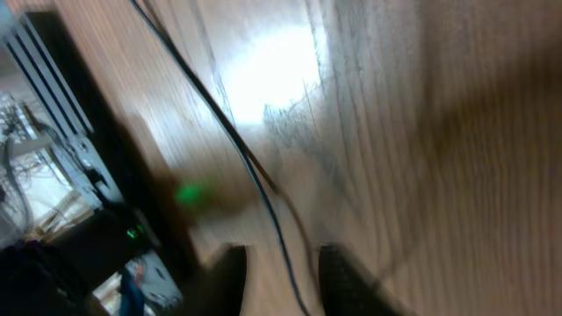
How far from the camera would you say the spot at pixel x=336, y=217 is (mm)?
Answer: 205 mm.
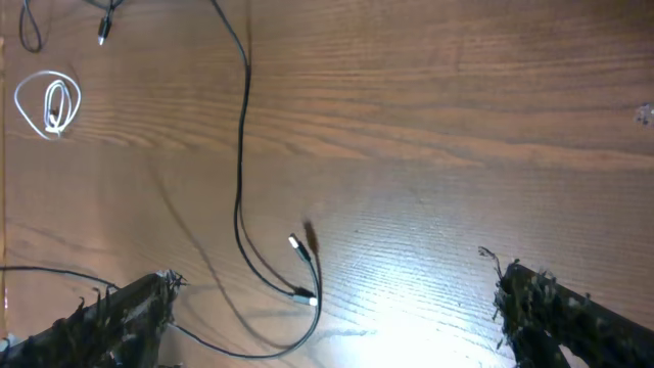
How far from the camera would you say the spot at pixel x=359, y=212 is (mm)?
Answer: 346 mm.
